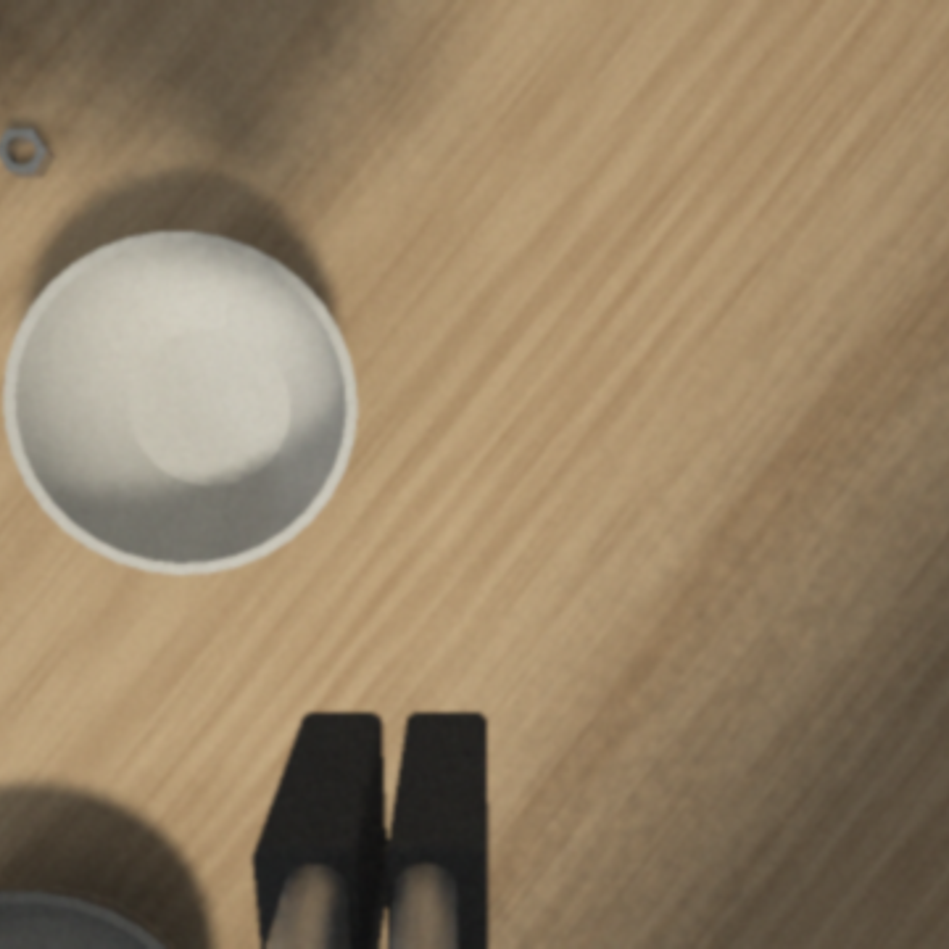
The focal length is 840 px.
how do i move the hand so it points straight at the nut located at (14, 143), left/right and up/down
Answer: Approximately 13.3 cm to the left and 8.9 cm up.
Is the bowl located at (180, 402) leftward or rightward of the gripper?
Answer: Going by the photo, left.
what's the side-to-side gap from the fingers to point (69, 763)
Answer: 12.4 cm to the left or so.
do i go right to grab point (109, 365)? Yes or no?
Answer: no
